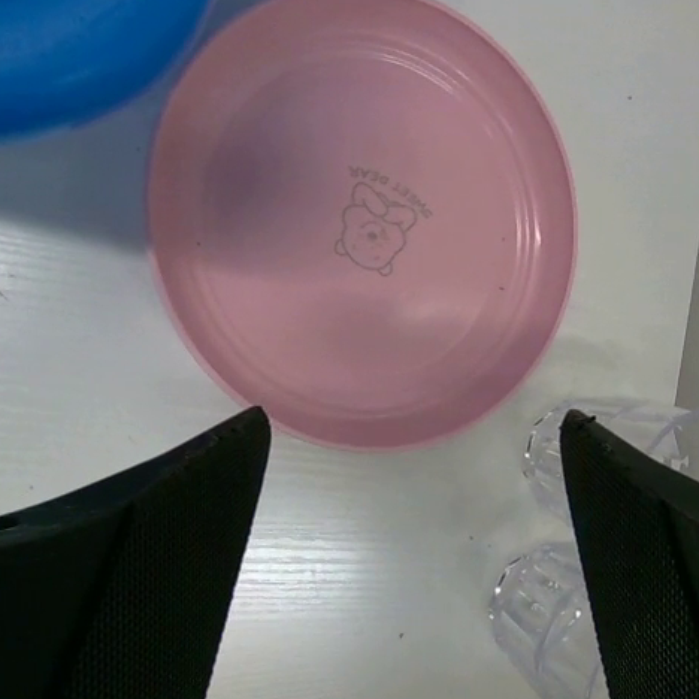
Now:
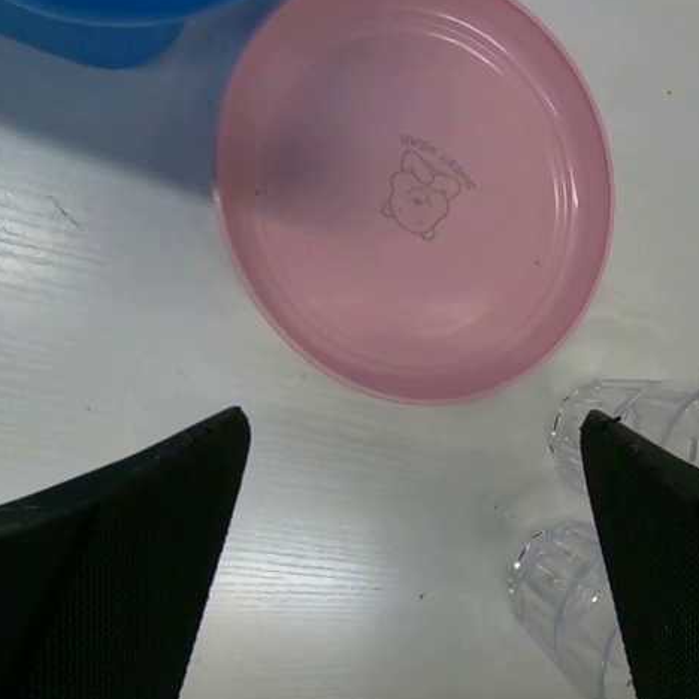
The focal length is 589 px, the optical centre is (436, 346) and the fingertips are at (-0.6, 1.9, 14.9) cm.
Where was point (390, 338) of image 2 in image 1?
[351, 381]
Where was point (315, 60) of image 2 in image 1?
[253, 95]
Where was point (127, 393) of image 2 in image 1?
[72, 467]
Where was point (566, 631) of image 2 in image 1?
[548, 656]
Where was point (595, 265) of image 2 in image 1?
[561, 283]
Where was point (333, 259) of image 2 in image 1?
[285, 304]
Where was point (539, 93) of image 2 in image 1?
[493, 110]
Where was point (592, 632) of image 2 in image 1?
[573, 651]
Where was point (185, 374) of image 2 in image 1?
[134, 439]
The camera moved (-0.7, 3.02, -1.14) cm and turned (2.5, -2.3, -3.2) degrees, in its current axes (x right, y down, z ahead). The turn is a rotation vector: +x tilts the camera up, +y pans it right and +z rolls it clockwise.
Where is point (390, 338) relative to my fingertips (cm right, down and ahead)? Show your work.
Match in image 1: (351, 381)
Lens distortion: small
Corrected for the turn = (351, 381) rotated by (-2.5, 2.3, 3.2) degrees = (372, 402)
Parallax in y = 402 - 338 = 64 px
Pixels from centre = 402 - 346 = 56 px
Depth = (focal length * move down - pixels from centre * move ahead) / parallax = (589 * 3.02 - 56 * (-1.14)) / 64 = (1778.78 - (-63.84)) / 64 = 1842.62 / 64 = 28.8 cm
Right of the camera = (x - centre x) * depth / focal length = (390 - 436) * 28.8 / 589 = -2.2 cm
Down from the camera = (y - centre y) * depth / focal length = (338 - 346) * 28.8 / 589 = -0.4 cm
Offset = (right, down, depth) - fingertips = (-2.2, -0.4, 28.8) - (-0.6, 1.9, 14.9) = (-1.6, -2.3, 13.9) cm
Between the fingers? no
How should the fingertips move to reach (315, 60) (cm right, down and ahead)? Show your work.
Match in image 1: (253, 95)
Lens distortion: small
Corrected for the turn = (253, 95) rotated by (-2.5, 2.3, 3.2) degrees = (295, 119)
Parallax in y = 119 - 60 = 59 px
Pixels from centre = 119 - 346 = -227 px
Depth = (focal length * move down - pixels from centre * move ahead) / parallax = (589 * 3.02 - (-227) * (-1.14)) / 59 = (1778.78 - 258.78) / 59 = 1520 / 59 = 25.8 cm
Right of the camera ~ -5.3 cm
Down from the camera ~ -12.7 cm
Offset = (right, down, depth) - fingertips = (-5.3, -12.7, 25.8) - (-0.6, 1.9, 14.9) = (-4.7, -14.6, 10.9) cm
Between the fingers? no
